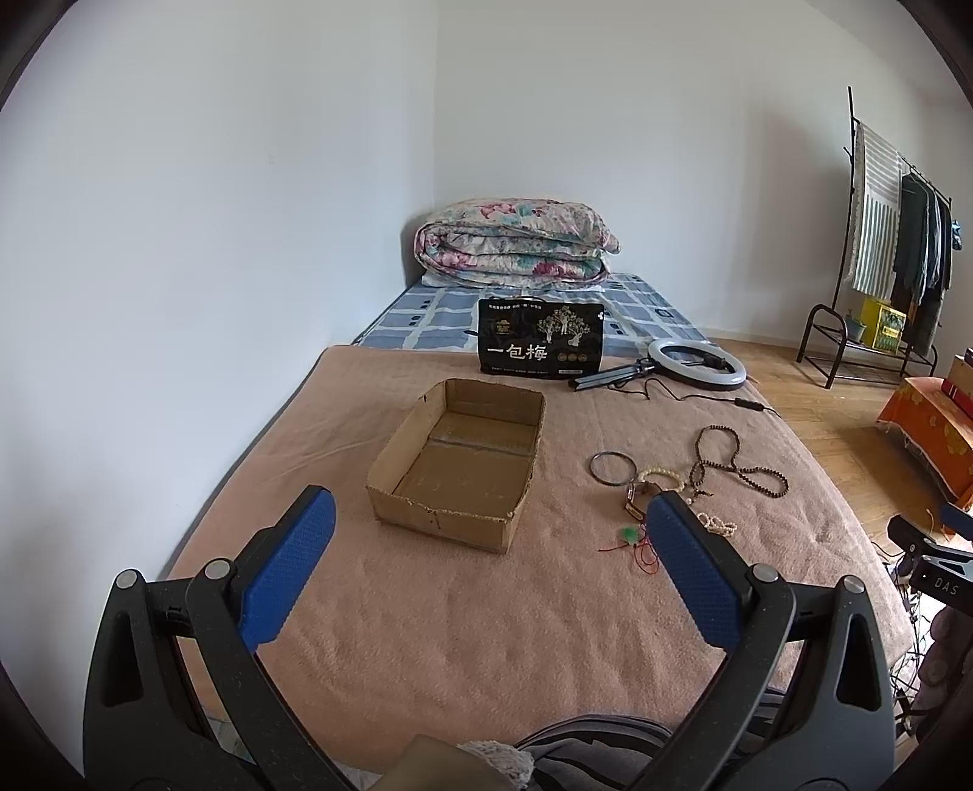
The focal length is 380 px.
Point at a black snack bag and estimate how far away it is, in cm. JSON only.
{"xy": [540, 344], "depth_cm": 69.3}
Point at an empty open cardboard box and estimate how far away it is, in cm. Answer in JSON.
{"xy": [460, 463], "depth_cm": 49.9}
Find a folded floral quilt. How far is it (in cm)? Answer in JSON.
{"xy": [514, 244], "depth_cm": 127.4}
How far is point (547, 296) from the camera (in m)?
1.266
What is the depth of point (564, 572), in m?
0.353
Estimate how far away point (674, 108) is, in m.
1.292
